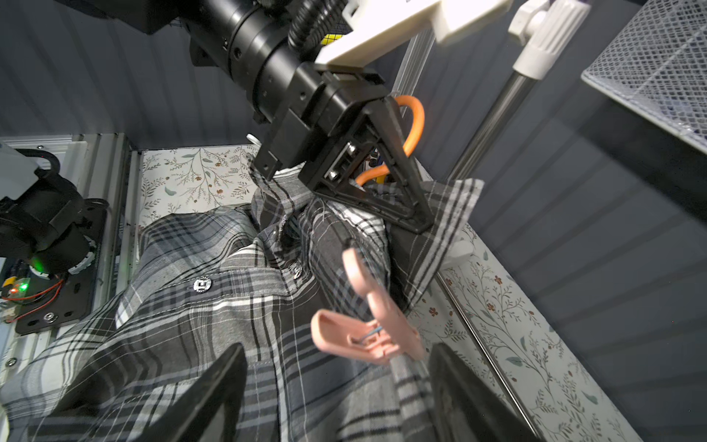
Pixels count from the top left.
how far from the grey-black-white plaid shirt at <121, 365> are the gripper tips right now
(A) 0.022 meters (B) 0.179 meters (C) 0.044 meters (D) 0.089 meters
B
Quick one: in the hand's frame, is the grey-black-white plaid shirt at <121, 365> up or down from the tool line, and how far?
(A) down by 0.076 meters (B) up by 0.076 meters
A
